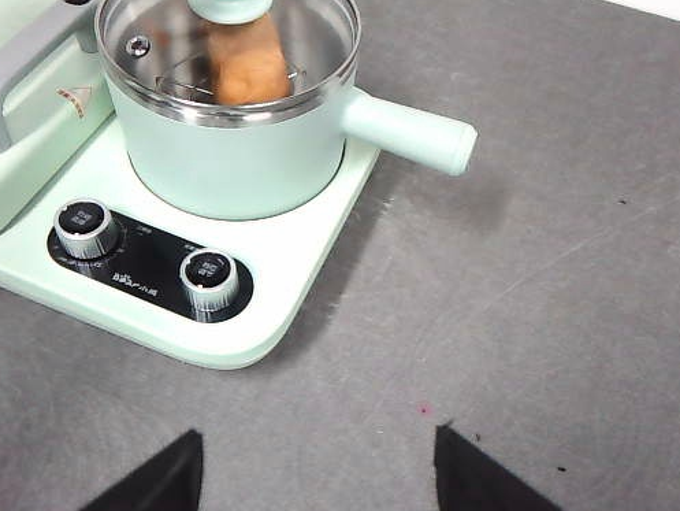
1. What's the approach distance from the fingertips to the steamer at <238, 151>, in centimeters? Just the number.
25.3
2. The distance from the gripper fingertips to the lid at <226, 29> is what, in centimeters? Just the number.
30.4
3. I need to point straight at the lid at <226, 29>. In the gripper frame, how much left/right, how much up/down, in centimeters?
left 5.3, then up 8.9
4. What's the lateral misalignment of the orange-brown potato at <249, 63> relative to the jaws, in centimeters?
left 4.0
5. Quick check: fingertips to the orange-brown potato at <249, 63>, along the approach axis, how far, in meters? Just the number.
0.288
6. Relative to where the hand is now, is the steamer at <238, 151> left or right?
left
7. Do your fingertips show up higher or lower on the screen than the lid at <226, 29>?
lower
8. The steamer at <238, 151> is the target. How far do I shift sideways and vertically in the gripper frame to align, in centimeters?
left 4.5, then up 2.4
